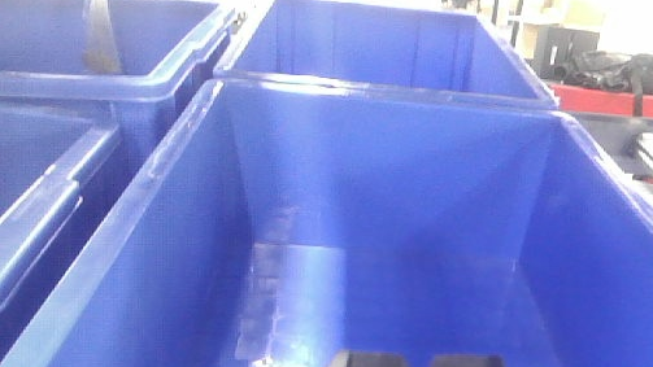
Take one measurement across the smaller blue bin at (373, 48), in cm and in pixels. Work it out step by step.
True size ~ 33.1 cm
Edges: (238, 33), (525, 65)
Size in pixels = sqrt((525 - 238)**2 + (65 - 33)**2) = 289 px
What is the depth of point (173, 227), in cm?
42.8
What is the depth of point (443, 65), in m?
1.009
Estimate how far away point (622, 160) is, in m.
1.097
